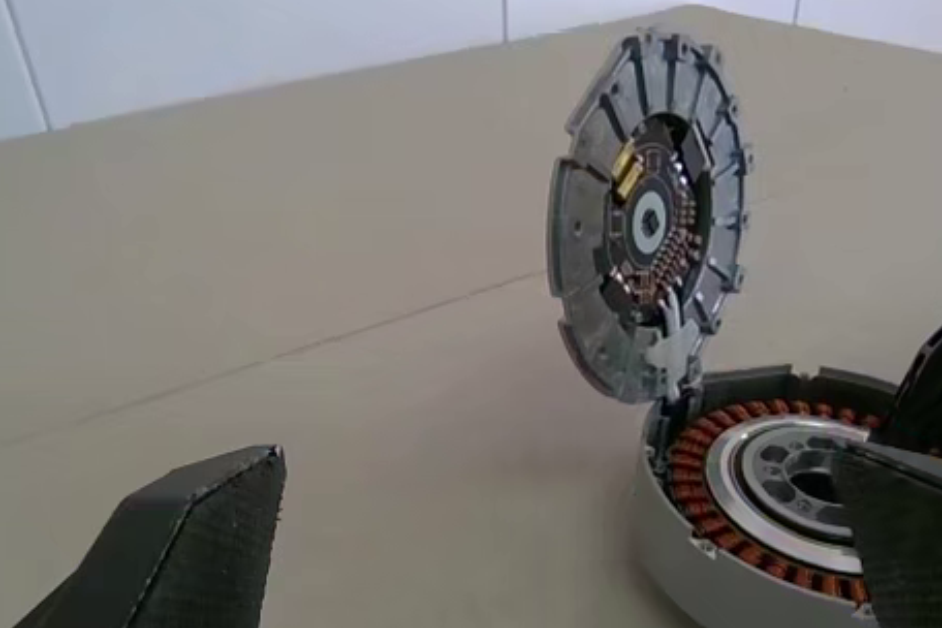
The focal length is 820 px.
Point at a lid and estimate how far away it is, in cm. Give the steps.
Pixel: (647, 199)
Opposite edges: (633, 402), (662, 33)
Size in the image = √((662 − 633)² + (402 − 33)²) = 370 px
True size ≈ 8.5 cm
Depth = focal length × true size ÷ size in the image = 820 × 8.5 ÷ 370 = 18.8 cm
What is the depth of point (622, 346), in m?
0.196
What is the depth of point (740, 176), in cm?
20.5
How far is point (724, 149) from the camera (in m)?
0.198
